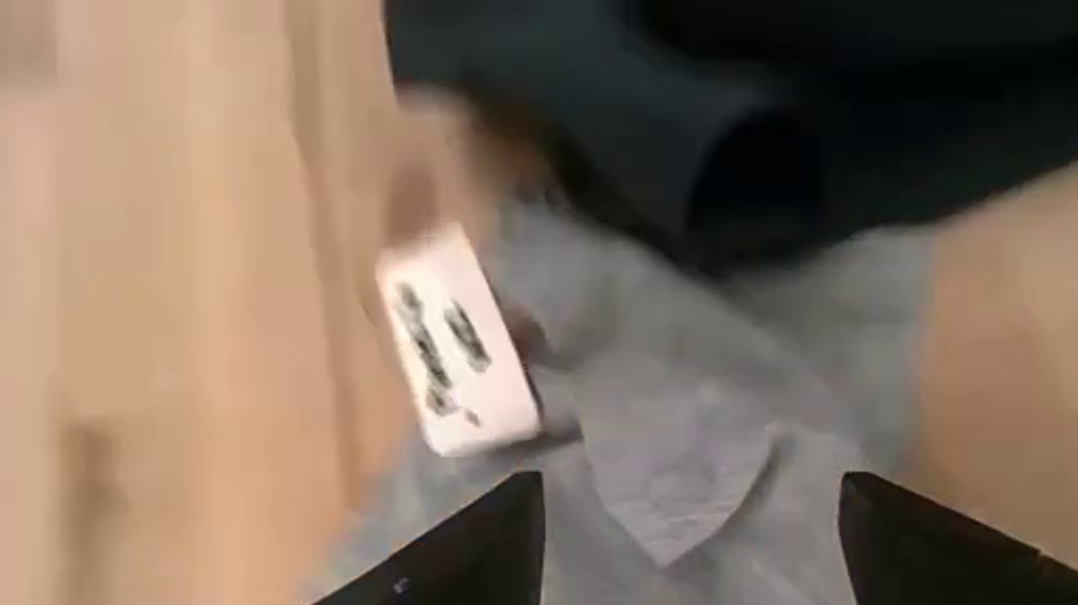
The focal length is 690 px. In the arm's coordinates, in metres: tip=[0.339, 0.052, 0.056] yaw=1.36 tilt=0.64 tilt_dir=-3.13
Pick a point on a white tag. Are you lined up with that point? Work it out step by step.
White tag: pixel (455, 343)
Going straight down, the gripper lands at: (722, 521)
Error right in the image ≈ -0.066 m
Error up in the image ≈ 0.045 m
Image right, in the arm's axes = (cos(yaw), sin(yaw)) = (cos(1.36), sin(1.36)) = (0.209, 0.978)
Image up, in the arm's axes = (-sin(yaw), cos(yaw)) = (-0.978, 0.209)
Move = error right × image right + error up × image up = -0.066 × (0.209, 0.978) + 0.045 × (-0.978, 0.209) = (-0.058, -0.055) m
New position = tip + move = (0.339, 0.052) + (-0.058, -0.055) = (0.281, -0.003) m
Length of the move = √((-0.058)² + (-0.055)²) = 0.080 m
Lined up (within 0.02 m)? 0.080 ≥ 0.02, so no
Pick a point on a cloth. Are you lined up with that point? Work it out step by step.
Cloth: pixel (673, 445)
Going straight down, the gripper lands at: (722, 521)
Error right in the image ≈ -0.011 m
Error up in the image ≈ 0.017 m
Image right, in the arm's axes = (cos(yaw), sin(yaw)) = (cos(1.36), sin(1.36)) = (0.209, 0.978)
Image up, in the arm's axes = (-sin(yaw), cos(yaw)) = (-0.978, 0.209)
Move = error right × image right + error up × image up = -0.011 × (0.209, 0.978) + 0.017 × (-0.978, 0.209) = (-0.019, -0.007) m
New position = tip + move = (0.339, 0.052) + (-0.019, -0.007) = (0.320, 0.045) m
Length of the move = √((-0.019)² + (-0.007)²) = 0.02025 m
Lined up (within 0.02 m)? 0.02025 ≥ 0.02, so no
